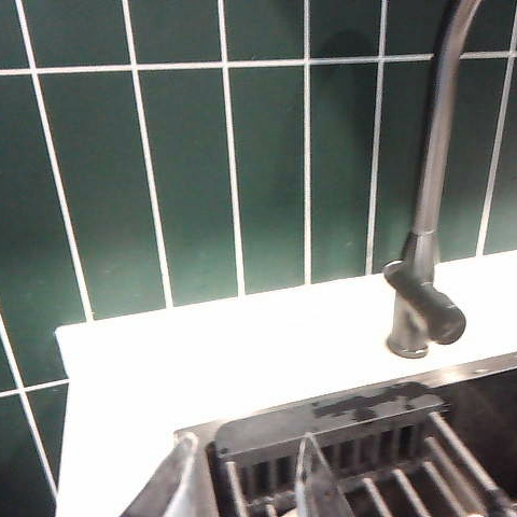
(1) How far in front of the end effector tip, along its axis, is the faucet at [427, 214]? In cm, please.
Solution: 36.4
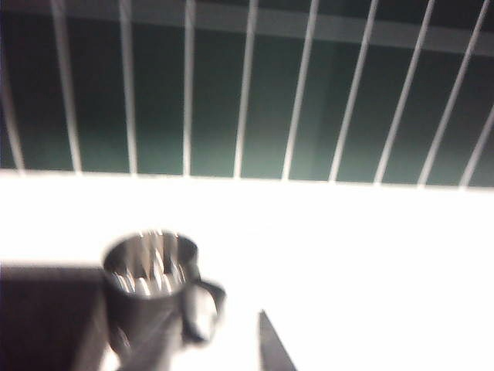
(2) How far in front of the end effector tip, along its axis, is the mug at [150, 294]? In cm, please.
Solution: 13.0
